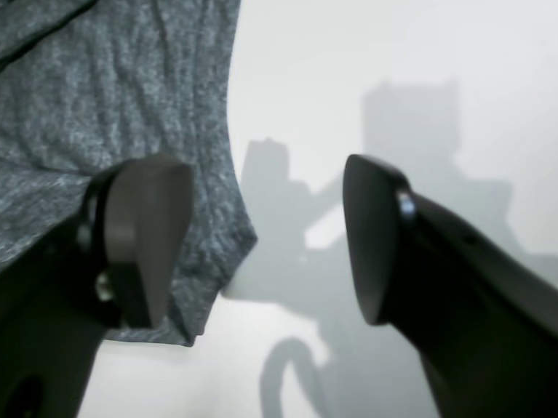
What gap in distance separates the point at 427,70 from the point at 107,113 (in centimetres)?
17.4

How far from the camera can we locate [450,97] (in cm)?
20.9

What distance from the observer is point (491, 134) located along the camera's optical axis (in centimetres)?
20.6

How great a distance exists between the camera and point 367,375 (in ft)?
0.691

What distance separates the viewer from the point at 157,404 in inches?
8.43

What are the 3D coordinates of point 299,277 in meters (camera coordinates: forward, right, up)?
(0.213, 0.010, -0.036)

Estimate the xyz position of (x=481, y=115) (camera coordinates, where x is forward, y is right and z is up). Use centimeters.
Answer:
(20.7, 10.2, 4.8)

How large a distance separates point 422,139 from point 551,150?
5.9cm

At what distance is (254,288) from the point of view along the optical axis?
0.214 metres

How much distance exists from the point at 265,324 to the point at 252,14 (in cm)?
16.8

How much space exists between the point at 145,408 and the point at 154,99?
6.63 inches

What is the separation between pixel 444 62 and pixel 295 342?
165 mm

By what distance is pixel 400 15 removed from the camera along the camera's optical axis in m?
0.211

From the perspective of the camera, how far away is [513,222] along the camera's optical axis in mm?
200

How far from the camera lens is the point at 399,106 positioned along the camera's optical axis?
211mm

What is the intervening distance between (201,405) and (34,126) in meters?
0.184

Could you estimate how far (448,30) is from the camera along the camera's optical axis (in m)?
0.209

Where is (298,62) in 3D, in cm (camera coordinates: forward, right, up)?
(21.4, 1.0, 7.9)
